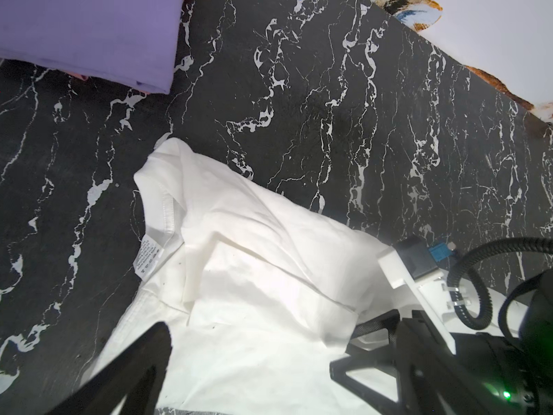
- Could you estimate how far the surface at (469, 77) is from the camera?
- About 16.5 in.
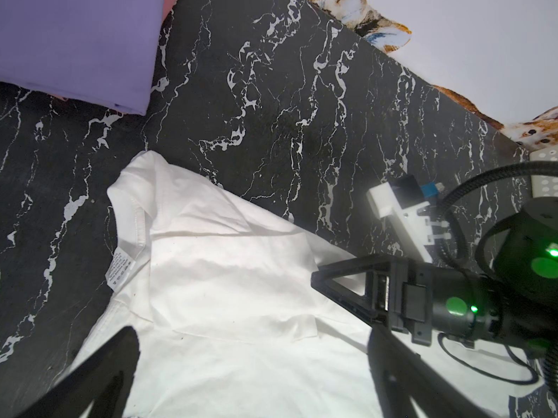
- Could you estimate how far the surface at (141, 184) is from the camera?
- About 9.1 in.
